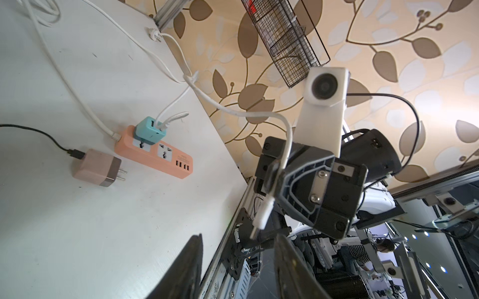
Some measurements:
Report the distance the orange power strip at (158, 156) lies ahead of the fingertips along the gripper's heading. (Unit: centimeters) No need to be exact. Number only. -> 23
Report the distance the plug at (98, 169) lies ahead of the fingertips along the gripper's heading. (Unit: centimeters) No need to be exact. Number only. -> 14
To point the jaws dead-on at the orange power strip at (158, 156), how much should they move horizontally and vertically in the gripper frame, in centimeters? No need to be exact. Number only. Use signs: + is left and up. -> (+16, -8)
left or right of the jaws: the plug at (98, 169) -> left
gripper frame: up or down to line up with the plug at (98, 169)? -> down
